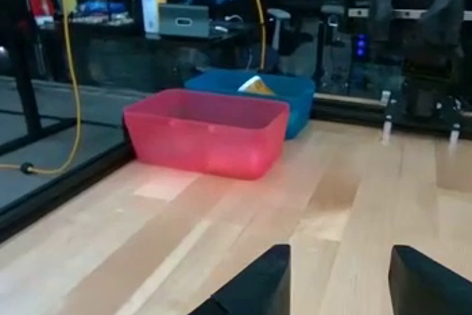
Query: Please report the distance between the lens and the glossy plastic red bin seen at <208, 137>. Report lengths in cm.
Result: 51.0 centimeters
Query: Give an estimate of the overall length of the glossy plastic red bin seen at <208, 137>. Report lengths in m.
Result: 0.198 meters
